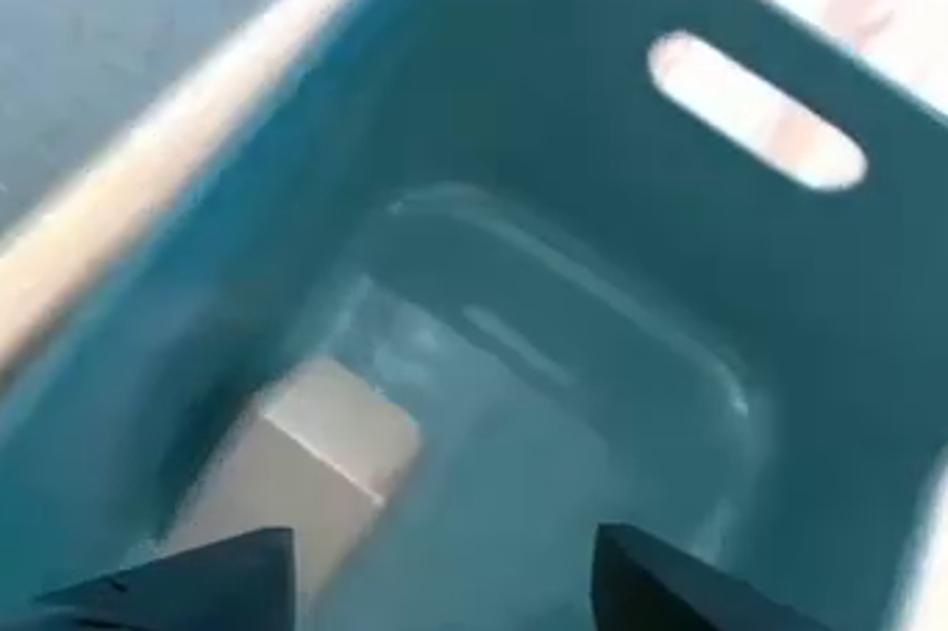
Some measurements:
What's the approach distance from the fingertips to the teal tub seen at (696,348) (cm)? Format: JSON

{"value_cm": 12.1}

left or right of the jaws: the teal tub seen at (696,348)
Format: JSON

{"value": "right"}

